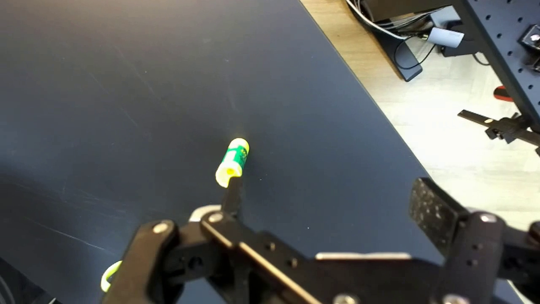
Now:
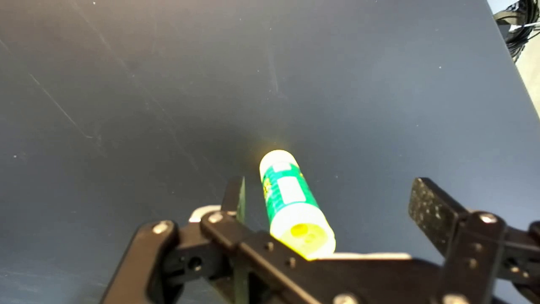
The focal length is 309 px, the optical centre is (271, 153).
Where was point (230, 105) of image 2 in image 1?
[213, 116]
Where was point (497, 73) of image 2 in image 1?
[354, 94]
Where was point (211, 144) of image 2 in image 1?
[205, 136]
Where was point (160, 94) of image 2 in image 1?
[178, 112]
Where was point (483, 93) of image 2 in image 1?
[348, 105]
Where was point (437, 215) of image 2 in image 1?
on the gripper
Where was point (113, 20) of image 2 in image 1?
[155, 79]
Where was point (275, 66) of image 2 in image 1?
[233, 96]
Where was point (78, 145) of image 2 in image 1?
[141, 138]
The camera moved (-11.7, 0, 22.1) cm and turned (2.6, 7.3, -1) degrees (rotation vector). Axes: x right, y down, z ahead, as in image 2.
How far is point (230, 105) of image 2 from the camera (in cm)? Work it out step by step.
In image 1: (213, 116)
Lens distortion: small
With the camera's turn undone = (213, 116) rotated by (-2.6, -7.3, 1) degrees = (172, 128)
Parallax in x = 172 - 230 = -58 px
Pixels from centre = 172 - 271 = -99 px
Depth = (focal length * move right - pixels from centre * move ahead) / parallax = (309 * (-11.7) - (-99) * 22.1) / (-58) = (-3615.3 - (-2187.9)) / (-58) = -1427.4 / (-58) = 24.6 cm
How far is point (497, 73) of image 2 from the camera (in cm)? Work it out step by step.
In image 1: (354, 94)
Lens distortion: small
With the camera's turn undone = (354, 94) rotated by (-2.6, -7.3, 1) degrees = (313, 111)
Parallax in x = 313 - 497 = -184 px
Pixels from centre = 313 - 271 = 42 px
Depth = (focal length * move right - pixels from centre * move ahead) / parallax = (309 * (-11.7) - 42 * 22.1) / (-184) = (-3615.3 - 928.2) / (-184) = -4543.5 / (-184) = 24.7 cm
